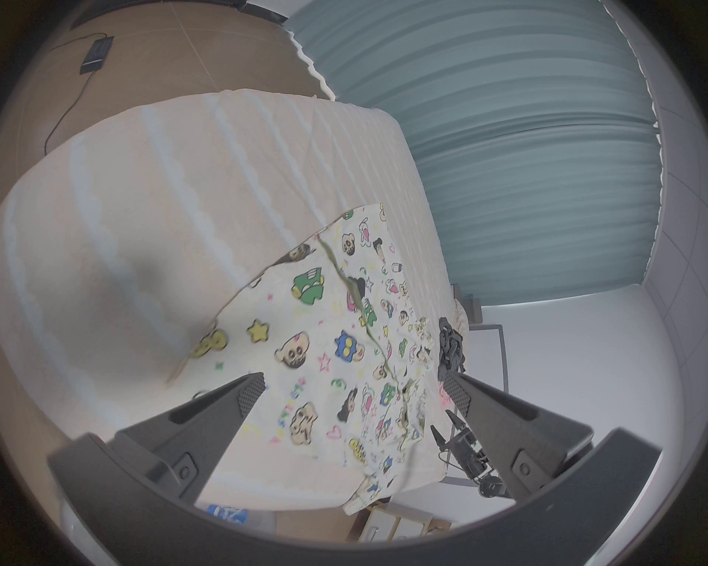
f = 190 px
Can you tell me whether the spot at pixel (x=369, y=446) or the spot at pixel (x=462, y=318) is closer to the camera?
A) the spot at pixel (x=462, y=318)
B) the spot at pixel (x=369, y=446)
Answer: B) the spot at pixel (x=369, y=446)
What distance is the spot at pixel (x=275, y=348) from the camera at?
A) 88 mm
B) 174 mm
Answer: B) 174 mm
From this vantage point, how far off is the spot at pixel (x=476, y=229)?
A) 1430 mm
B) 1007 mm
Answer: A) 1430 mm
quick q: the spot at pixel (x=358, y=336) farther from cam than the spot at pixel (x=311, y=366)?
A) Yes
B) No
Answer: A) Yes
